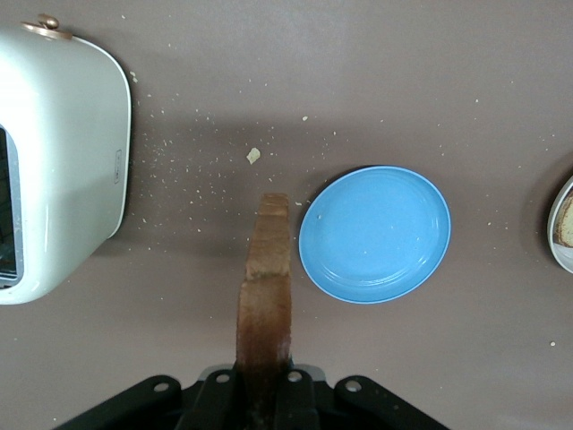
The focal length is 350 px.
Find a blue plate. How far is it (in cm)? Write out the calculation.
Pixel: (374, 237)
Opposite edges: (321, 288), (428, 181)
Apparent size = sqrt((428 - 321)^2 + (288 - 181)^2) = 151 px
Real size ≈ 19.6 cm
Depth = focal length * real size / apparent size = 350 * 19.6 / 151 = 45.4 cm
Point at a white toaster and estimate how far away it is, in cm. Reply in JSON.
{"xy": [64, 90], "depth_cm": 27.7}
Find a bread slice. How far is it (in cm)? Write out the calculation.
Pixel: (263, 322)
Opposite edges: (238, 311), (290, 311)
Apparent size = 290 - 238 = 52 px
Real size ≈ 1.7 cm
Depth = focal length * real size / apparent size = 350 * 1.7 / 52 = 11.4 cm
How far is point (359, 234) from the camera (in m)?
0.463
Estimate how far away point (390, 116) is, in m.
0.409
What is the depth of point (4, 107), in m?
0.236
